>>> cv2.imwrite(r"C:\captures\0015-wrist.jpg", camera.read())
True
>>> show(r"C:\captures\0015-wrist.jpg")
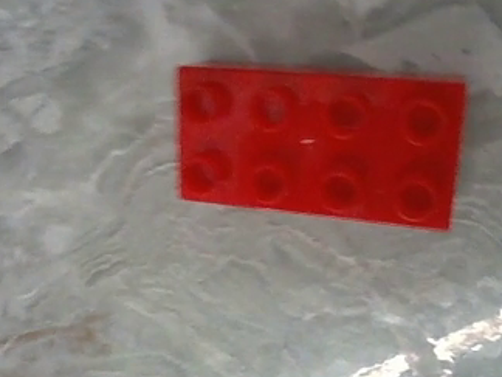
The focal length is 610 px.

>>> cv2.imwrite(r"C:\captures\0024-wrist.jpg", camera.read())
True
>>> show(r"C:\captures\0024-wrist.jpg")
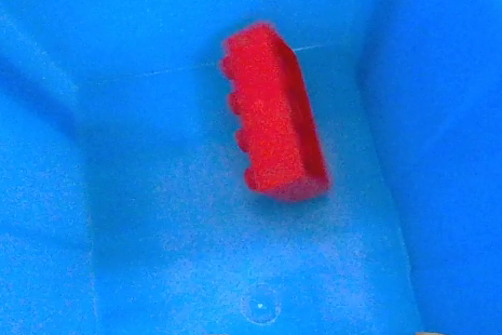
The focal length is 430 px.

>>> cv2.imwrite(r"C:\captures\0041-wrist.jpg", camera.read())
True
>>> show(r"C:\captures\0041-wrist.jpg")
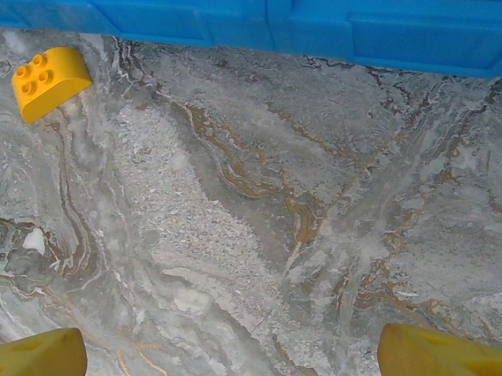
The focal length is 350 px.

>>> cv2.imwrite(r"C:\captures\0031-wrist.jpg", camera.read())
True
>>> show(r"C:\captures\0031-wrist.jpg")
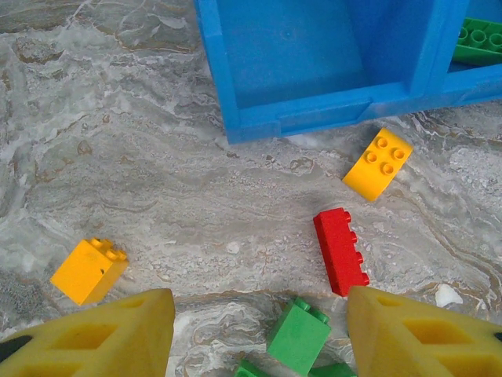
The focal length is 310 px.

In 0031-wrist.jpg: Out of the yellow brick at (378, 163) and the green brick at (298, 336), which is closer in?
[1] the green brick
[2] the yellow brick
1

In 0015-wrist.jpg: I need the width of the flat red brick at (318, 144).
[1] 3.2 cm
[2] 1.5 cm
1

